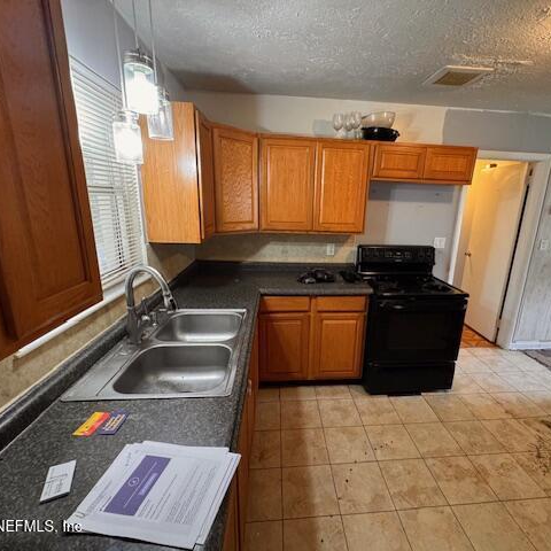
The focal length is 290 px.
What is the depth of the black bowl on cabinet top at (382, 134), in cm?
243.4
